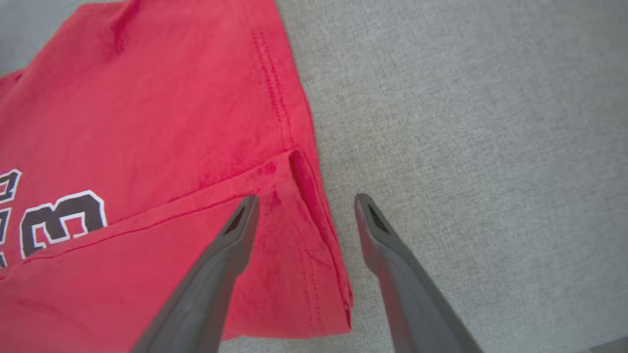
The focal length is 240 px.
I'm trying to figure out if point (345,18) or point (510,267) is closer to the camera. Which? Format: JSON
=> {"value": "point (510,267)"}
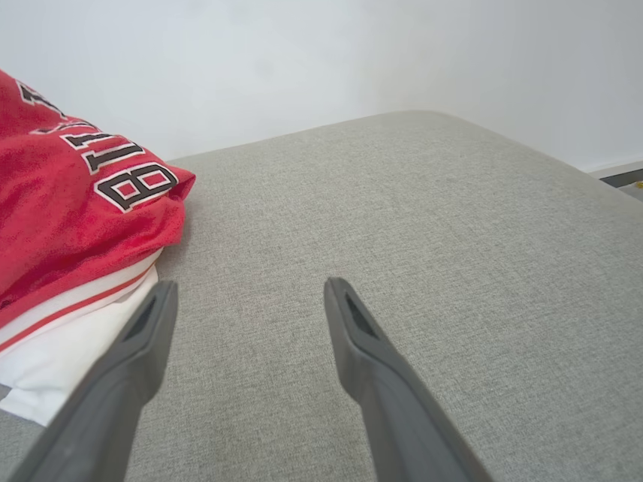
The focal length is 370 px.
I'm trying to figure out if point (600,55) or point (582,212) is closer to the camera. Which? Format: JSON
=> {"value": "point (582,212)"}
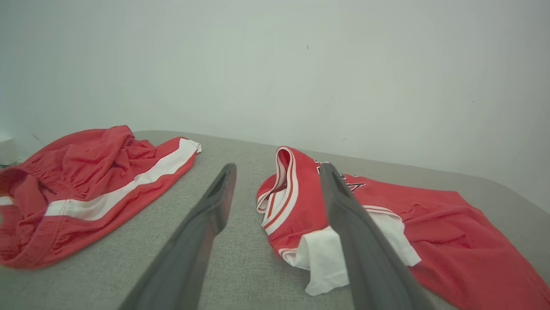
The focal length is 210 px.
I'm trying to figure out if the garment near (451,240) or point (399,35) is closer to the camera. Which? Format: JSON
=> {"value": "garment near (451,240)"}
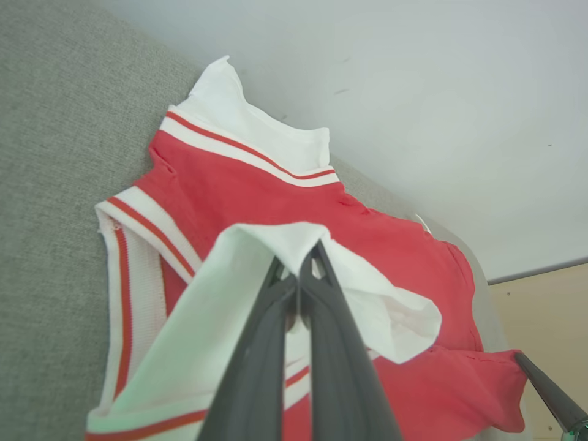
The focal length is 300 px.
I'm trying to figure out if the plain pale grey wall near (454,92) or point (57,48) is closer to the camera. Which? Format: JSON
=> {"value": "point (57,48)"}
